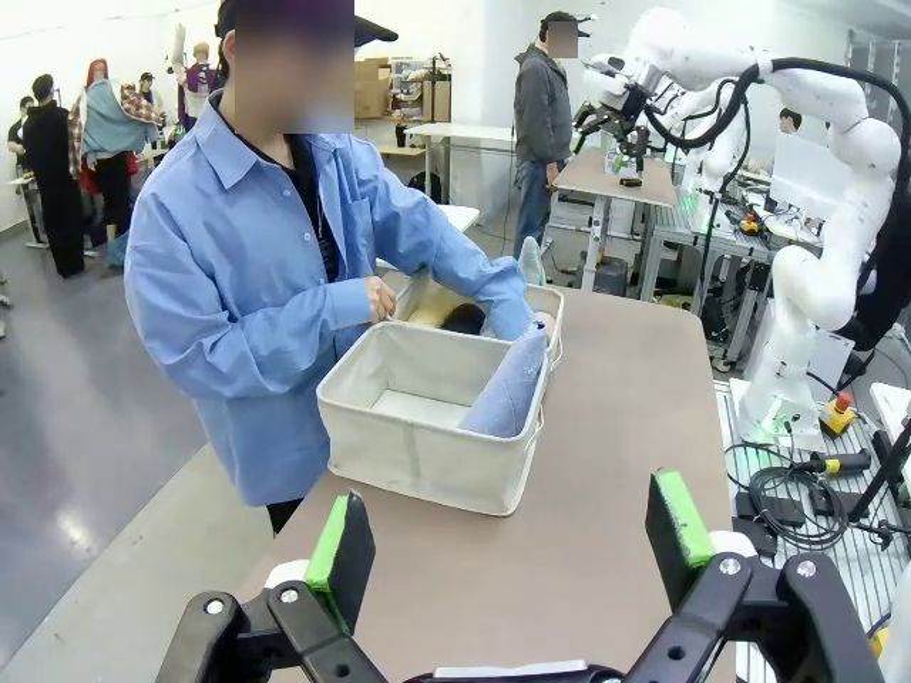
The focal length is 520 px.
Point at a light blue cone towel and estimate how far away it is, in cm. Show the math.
Position in the image: (511, 387)
Edges: (496, 371), (532, 396)
Span in the image = sqrt((532 - 496)^2 + (396 - 371)^2) = 44 px
Physical span: about 6.1 cm
Depth = focal length * physical span / span in the image = 520 * 6.1 / 44 = 72.1 cm
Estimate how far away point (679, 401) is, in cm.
88.7
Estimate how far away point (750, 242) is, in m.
2.258
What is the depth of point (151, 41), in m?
4.057
